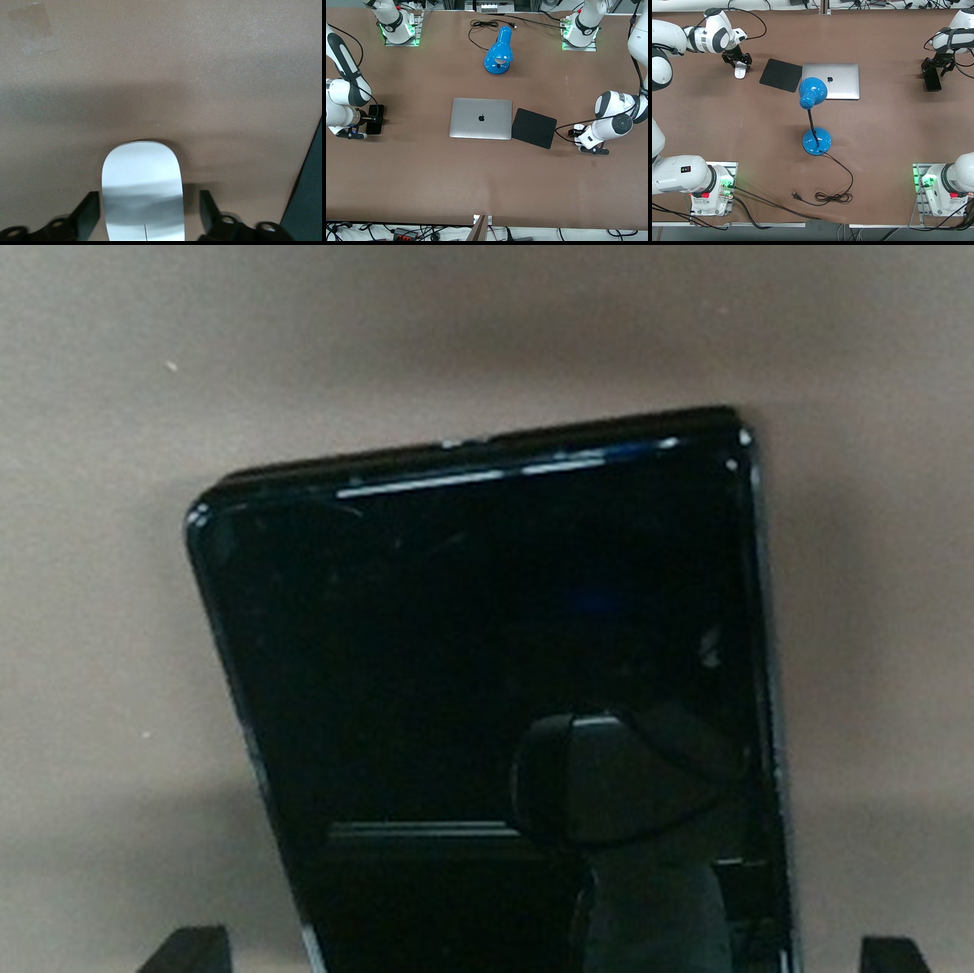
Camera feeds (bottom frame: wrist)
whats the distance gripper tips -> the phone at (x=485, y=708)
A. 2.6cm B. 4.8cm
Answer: B
